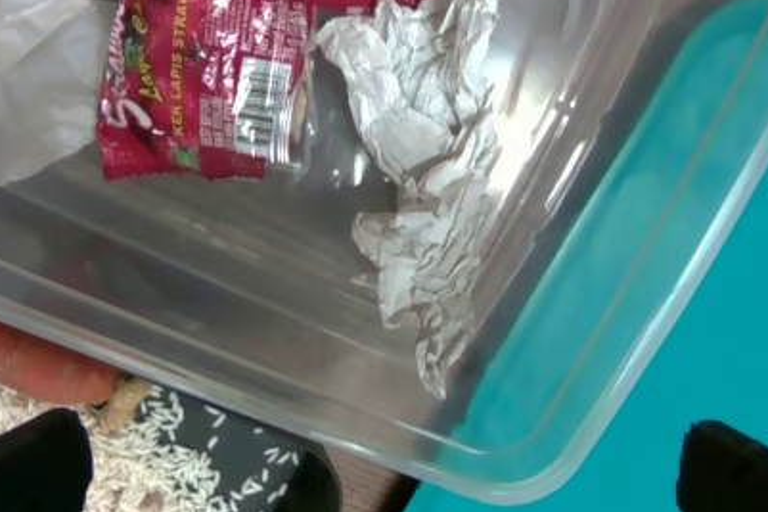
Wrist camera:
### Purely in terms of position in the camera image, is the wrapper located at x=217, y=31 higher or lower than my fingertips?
higher

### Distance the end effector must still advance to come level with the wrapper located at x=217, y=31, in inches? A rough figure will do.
5

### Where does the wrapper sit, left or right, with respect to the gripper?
left

